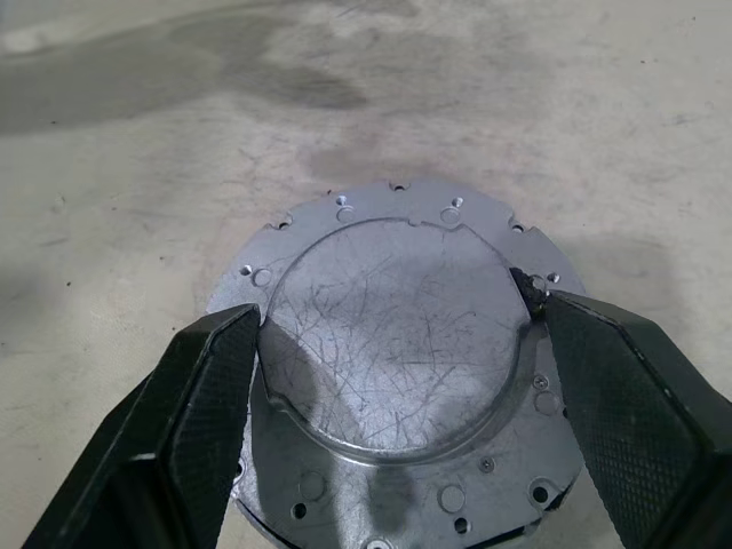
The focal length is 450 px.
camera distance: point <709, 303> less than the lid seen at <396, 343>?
No

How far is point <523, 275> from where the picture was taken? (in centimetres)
Depth: 10.5 centimetres.

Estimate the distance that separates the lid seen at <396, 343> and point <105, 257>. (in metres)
Just about 0.123 metres.

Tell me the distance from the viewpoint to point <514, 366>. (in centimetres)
It's 9.3 centimetres away.

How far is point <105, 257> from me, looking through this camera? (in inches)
It's roughly 6.5 inches from the lens.

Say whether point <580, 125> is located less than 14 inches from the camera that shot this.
Yes

